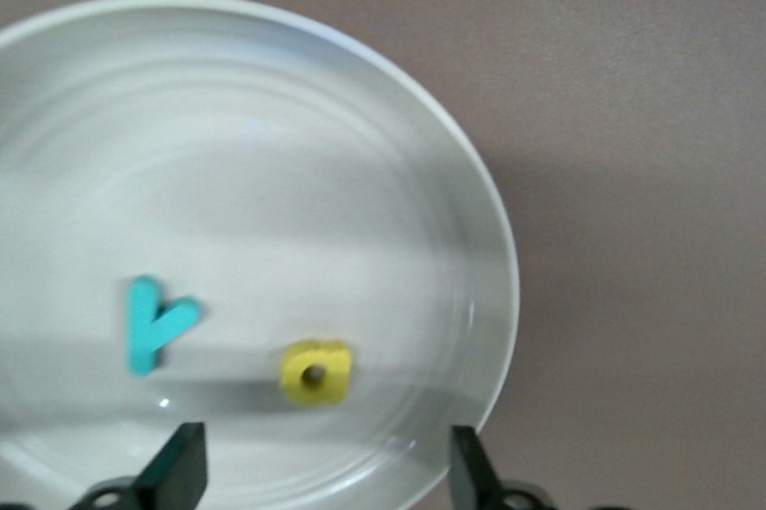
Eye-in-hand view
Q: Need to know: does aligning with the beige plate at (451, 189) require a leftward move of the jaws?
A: no
